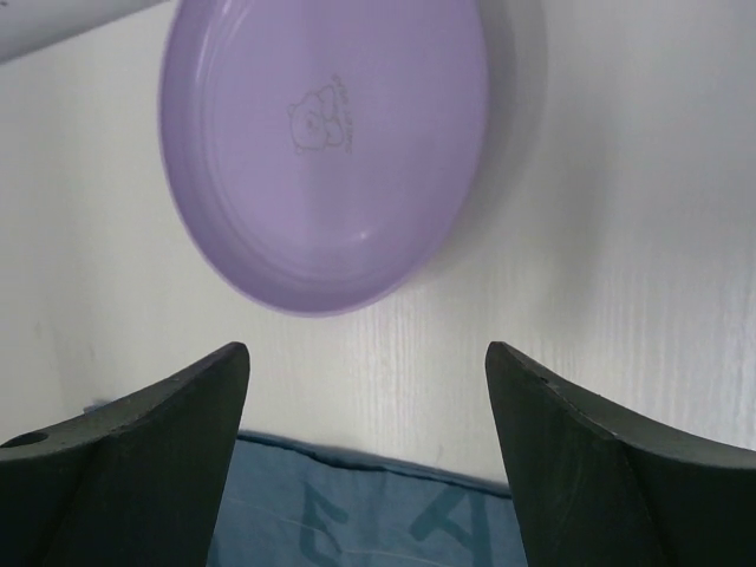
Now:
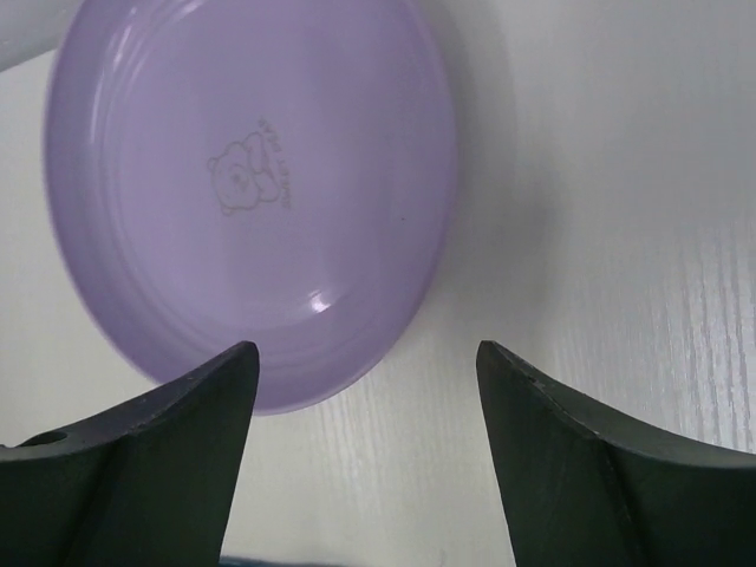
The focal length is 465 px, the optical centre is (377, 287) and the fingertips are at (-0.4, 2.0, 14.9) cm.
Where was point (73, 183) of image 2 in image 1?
[179, 118]
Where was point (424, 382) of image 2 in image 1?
[445, 307]
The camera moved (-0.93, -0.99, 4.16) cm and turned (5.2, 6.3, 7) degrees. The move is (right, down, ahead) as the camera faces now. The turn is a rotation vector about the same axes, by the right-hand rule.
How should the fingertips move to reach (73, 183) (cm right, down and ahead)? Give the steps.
Match in image 1: (179, 118)
Lens distortion: small
Corrected for the turn = (179, 118) rotated by (-5.2, -6.3, -7) degrees = (104, 185)
Shift in x = 104 - 73 = 31 px
Pixels from centre = 104 - 377 = -273 px
Depth = (focal length * move right - pixels from centre * move ahead) / shift = (465 * (-0.93) - (-273) * 4.16) / 31 = (-432.45 - (-1135.68)) / 31 = 703.23 / 31 = 22.7 cm
Right of the camera: about -15.0 cm
Down from the camera: about -5.2 cm
Offset = (right, down, depth) - fingertips = (-15.0, -5.2, 22.7) - (-0.4, 2.0, 14.9) = (-14.6, -7.2, 7.8) cm
Between the fingers? no
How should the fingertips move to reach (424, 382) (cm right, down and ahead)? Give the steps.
Match in image 1: (445, 307)
Lens distortion: small
Corrected for the turn = (445, 307) rotated by (-5.2, -6.3, -7) degrees = (398, 344)
Shift in y = 344 - 382 = -38 px
Pixels from centre = 344 - 287 = 57 px
Depth = (focal length * move down - pixels from centre * move ahead) / shift = (465 * (-0.99) - 57 * 4.16) / (-38) = (-460.35 - 237.12) / (-38) = -697.47 / (-38) = 18.4 cm
Right of the camera = (x - centre x) * depth / focal length = (424 - 377) * 18.4 / 465 = 1.9 cm
Down from the camera = (y - centre y) * depth / focal length = (382 - 287) * 18.4 / 465 = 3.8 cm
Offset = (right, down, depth) - fingertips = (1.9, 3.8, 18.4) - (-0.4, 2.0, 14.9) = (2.3, 1.8, 3.5) cm
Between the fingers? no
